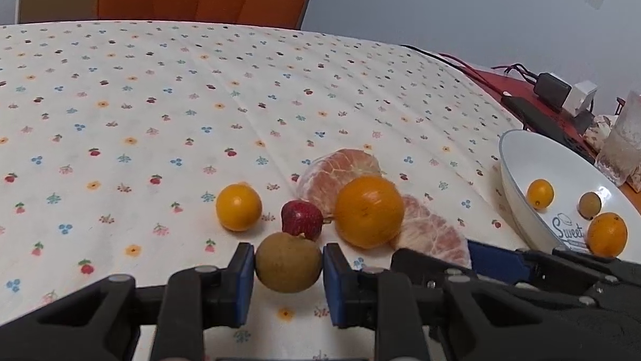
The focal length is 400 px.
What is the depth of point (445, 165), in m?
0.31
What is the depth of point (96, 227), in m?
0.18
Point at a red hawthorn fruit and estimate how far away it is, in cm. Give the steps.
Location: (301, 219)
Edge pixels: (281, 213), (323, 224)
Size in the image = sqrt((323 - 281)^2 + (224 - 213)^2) = 43 px
Actual size ≈ 2.2 cm
Distance from the camera = focal length * actual size / size in the image = 400 * 2.2 / 43 = 20.5 cm
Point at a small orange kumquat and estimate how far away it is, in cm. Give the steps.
Location: (239, 206)
Edge pixels: (233, 183), (243, 231)
Size in the image = sqrt((243 - 233)^2 + (231 - 183)^2) = 49 px
Actual size ≈ 2.5 cm
Distance from the camera = focal length * actual size / size in the image = 400 * 2.5 / 49 = 20.4 cm
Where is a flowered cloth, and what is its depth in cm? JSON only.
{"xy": [83, 123], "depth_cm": 23.8}
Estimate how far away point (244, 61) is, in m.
0.37
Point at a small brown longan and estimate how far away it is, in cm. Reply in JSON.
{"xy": [288, 262], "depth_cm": 14.6}
